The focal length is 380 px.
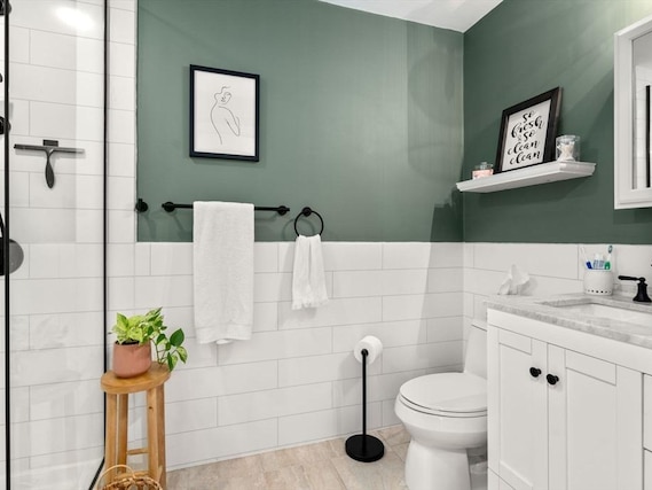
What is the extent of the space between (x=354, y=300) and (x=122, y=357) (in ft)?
3.83

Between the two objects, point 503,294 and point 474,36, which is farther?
point 474,36

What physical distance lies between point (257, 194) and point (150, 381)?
3.22 ft

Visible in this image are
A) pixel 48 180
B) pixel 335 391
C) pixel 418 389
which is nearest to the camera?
pixel 48 180

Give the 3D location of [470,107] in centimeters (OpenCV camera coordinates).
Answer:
(87, -83, 232)

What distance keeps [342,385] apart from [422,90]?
1.77 meters

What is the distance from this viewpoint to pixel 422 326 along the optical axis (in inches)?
90.1

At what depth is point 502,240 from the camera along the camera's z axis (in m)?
2.10

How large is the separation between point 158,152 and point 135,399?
1162 millimetres

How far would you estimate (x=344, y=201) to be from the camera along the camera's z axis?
83.6 inches

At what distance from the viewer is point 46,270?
1.28 meters

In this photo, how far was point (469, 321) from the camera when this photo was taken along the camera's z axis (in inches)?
92.8

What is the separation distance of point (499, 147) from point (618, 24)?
661mm

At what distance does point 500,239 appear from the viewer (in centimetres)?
211

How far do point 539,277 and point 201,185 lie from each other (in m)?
1.70

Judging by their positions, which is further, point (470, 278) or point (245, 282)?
point (470, 278)

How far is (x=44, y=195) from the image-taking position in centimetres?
128

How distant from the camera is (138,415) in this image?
5.79 feet

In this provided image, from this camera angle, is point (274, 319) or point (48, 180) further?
point (274, 319)

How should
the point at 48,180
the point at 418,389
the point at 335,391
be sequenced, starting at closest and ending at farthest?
the point at 48,180
the point at 418,389
the point at 335,391

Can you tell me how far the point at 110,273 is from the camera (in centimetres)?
173

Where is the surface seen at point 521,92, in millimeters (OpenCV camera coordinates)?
(1001, -779, 1977)

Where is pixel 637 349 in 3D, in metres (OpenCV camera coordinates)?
(0.76, 0.25, 0.95)
